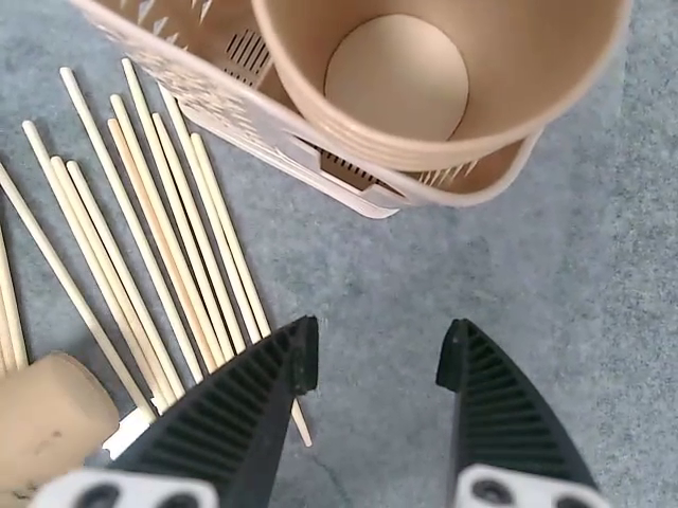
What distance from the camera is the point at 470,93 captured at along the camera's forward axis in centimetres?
17.3

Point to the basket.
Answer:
[213,106]

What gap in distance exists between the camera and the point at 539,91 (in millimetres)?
114

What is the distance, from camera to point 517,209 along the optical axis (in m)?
0.291

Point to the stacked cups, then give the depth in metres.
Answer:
(397, 74), 0.174 metres

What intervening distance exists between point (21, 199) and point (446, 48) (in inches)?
9.51

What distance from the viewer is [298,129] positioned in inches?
4.97

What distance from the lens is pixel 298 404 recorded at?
0.283m

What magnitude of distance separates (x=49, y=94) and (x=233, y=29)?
111 millimetres

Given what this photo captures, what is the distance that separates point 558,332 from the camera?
0.295m

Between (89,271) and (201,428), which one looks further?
(89,271)

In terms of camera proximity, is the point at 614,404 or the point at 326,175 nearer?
the point at 326,175

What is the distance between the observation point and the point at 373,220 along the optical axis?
284 millimetres

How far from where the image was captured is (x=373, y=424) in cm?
28.9

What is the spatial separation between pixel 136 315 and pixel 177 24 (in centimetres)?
15.8

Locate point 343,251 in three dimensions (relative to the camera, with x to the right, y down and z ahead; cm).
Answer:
(-0.3, -0.2, 28.4)

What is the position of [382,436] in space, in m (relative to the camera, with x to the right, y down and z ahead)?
(0.020, 0.110, 0.289)

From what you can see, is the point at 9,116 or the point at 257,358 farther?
the point at 9,116

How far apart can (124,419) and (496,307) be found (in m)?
0.229
